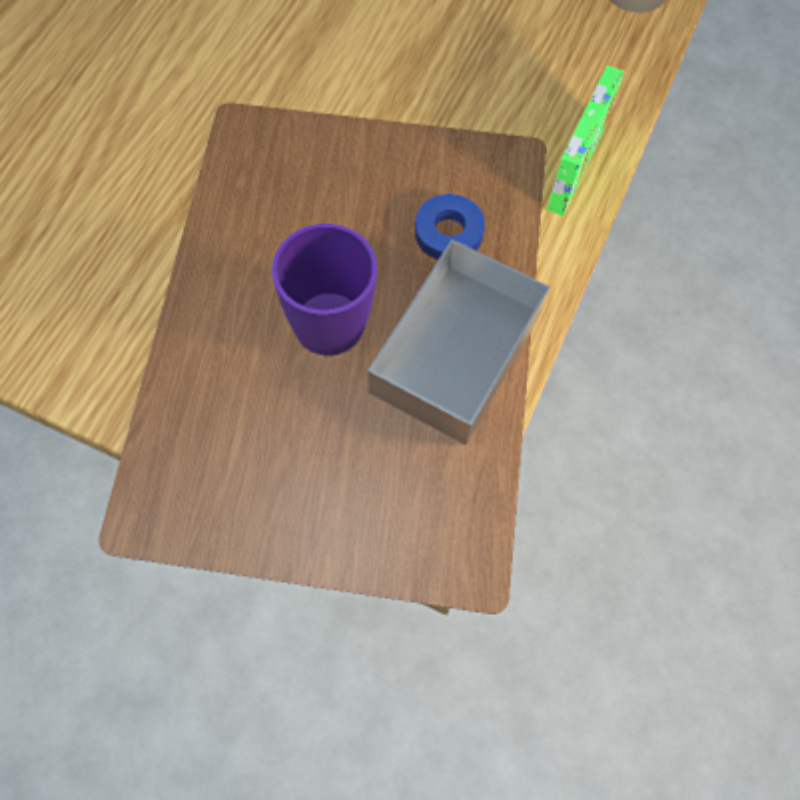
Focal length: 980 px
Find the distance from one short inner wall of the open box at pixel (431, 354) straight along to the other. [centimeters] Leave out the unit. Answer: 15.6
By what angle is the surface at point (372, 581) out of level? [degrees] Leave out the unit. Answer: 0
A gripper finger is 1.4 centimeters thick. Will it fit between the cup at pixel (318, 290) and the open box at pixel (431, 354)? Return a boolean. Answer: true
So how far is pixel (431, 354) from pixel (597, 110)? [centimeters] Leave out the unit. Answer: 29.0
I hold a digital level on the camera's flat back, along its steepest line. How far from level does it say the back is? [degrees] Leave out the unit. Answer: 23
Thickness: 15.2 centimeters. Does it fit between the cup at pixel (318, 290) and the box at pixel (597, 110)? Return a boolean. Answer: true
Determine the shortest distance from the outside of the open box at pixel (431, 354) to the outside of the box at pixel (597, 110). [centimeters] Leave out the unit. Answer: 11.1
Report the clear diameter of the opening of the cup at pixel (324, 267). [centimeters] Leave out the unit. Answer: 8.4
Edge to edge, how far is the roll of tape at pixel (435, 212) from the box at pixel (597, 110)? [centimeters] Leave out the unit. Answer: 7.1
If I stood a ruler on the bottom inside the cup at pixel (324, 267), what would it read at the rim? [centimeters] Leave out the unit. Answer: 10.4
